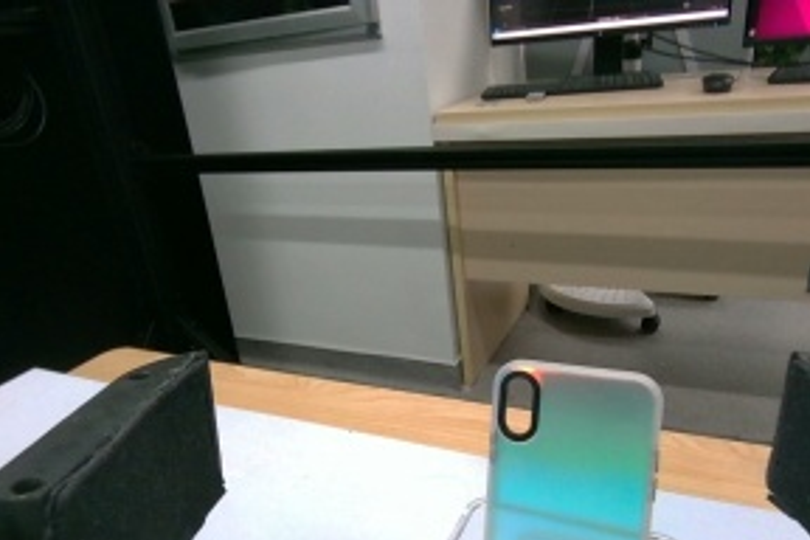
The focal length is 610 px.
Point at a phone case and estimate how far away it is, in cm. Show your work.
Location: (572, 465)
Edges: (487, 512), (646, 527)
Size in the image = sqrt((646 - 487)^2 + (527 - 512)^2) = 160 px
Actual size: about 7.1 cm
Depth = focal length * actual size / size in the image = 610 * 7.1 / 160 = 27.1 cm
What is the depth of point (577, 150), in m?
1.03
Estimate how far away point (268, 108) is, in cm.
155.9
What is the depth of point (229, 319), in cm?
166.1
